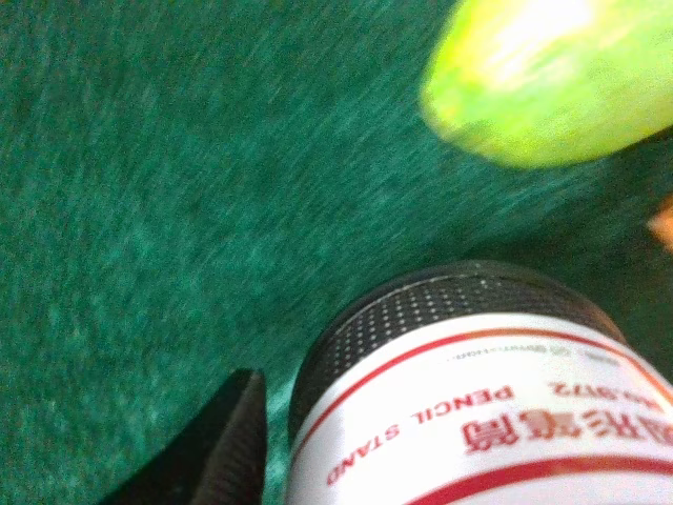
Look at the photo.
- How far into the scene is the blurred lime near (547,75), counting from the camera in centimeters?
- 14.9 centimeters
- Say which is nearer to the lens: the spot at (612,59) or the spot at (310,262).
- the spot at (612,59)
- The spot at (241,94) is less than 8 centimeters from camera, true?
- no
